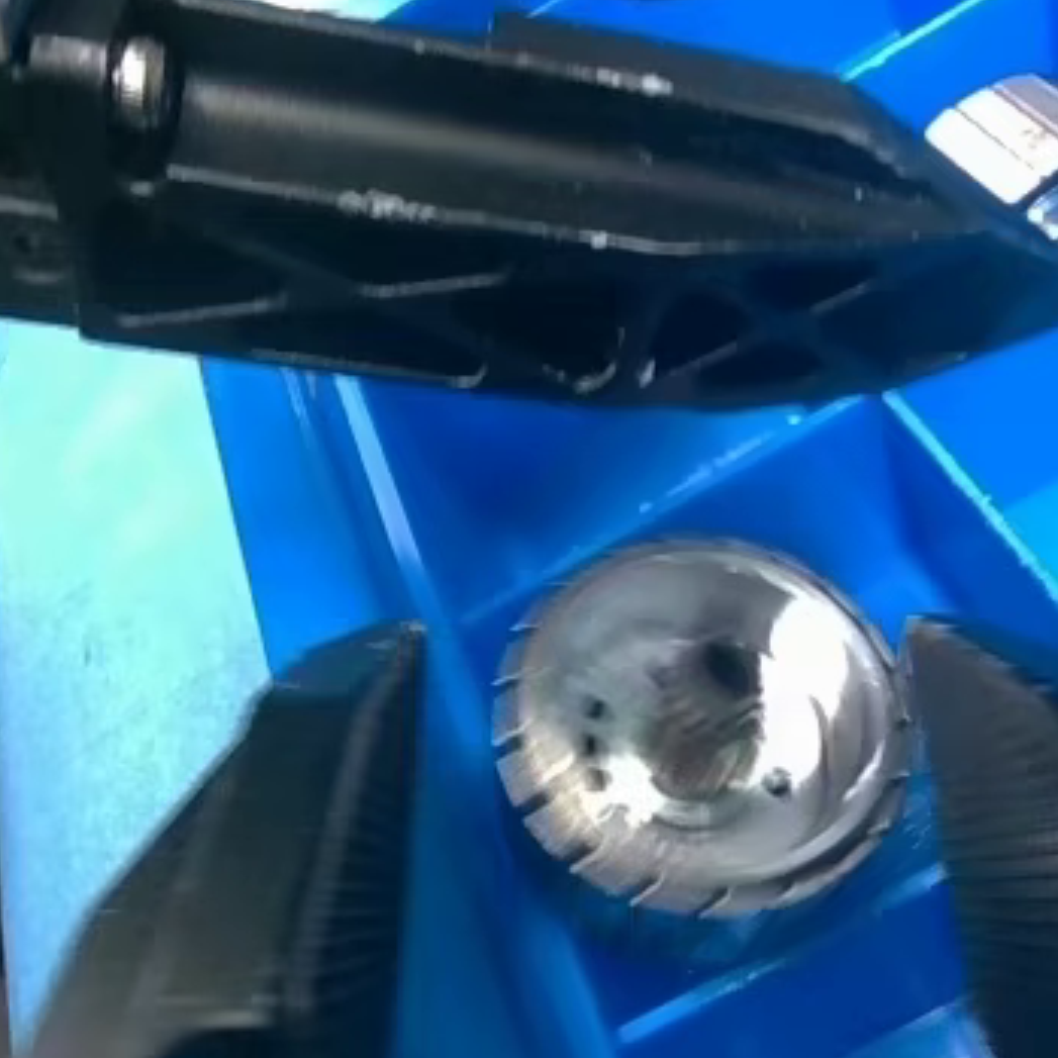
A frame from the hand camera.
[request] How broad is the roller?
[reply] approximately 4.0cm
[request] From the camera, how far is the roller?
[reply] approximately 11.9cm
